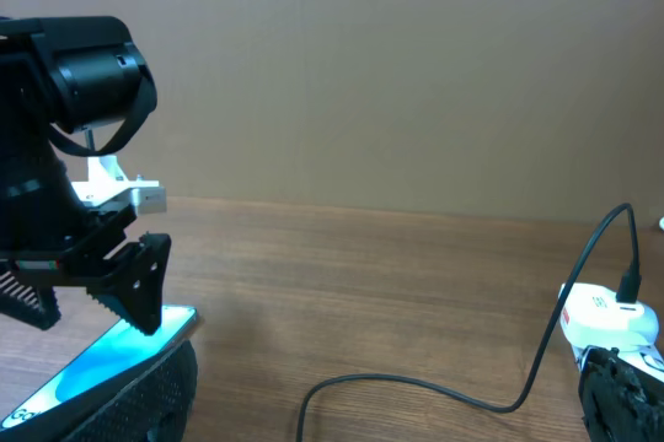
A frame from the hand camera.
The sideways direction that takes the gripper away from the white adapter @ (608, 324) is left.
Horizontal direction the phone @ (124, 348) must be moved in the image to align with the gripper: right.
